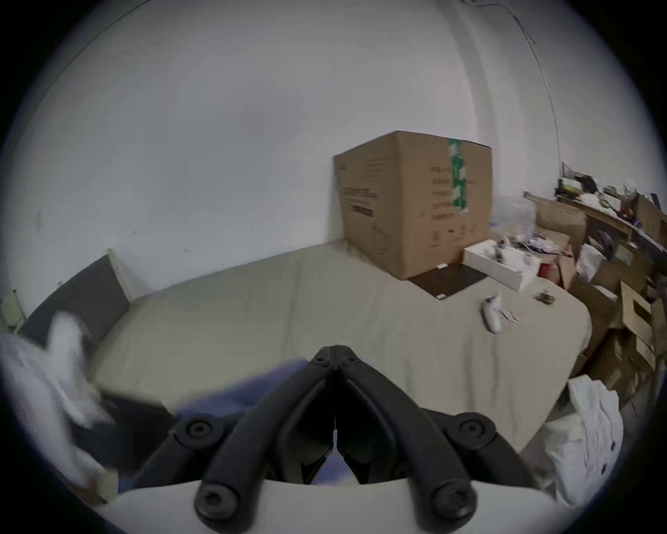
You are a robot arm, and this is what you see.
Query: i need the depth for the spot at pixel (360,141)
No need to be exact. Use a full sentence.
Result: The spot at pixel (360,141) sits 99 centimetres from the camera.
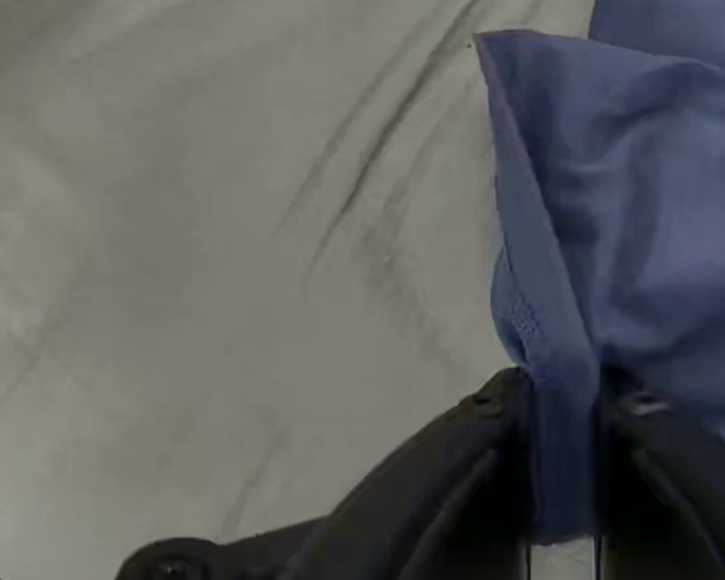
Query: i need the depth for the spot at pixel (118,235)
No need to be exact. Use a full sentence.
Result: The spot at pixel (118,235) sits 17 centimetres from the camera.
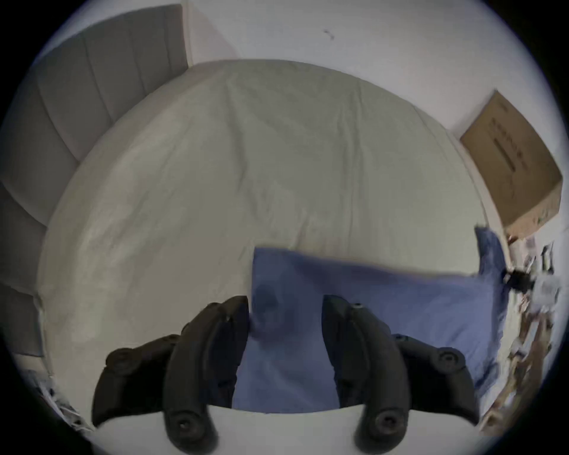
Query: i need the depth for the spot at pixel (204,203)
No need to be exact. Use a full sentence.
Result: The spot at pixel (204,203) sits 15 centimetres from the camera.
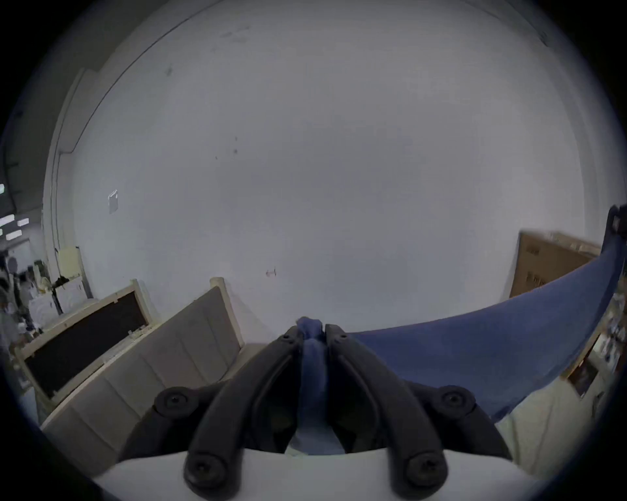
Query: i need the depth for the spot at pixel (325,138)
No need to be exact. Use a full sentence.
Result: The spot at pixel (325,138) sits 60 centimetres from the camera.
